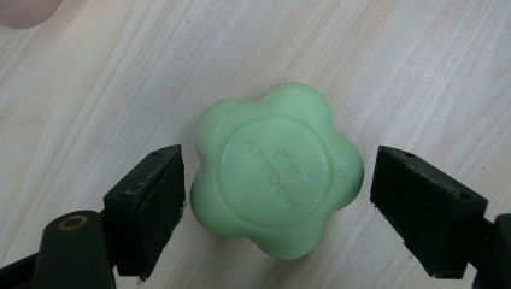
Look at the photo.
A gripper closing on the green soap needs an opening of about 60 mm.
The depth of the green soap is 88 mm.
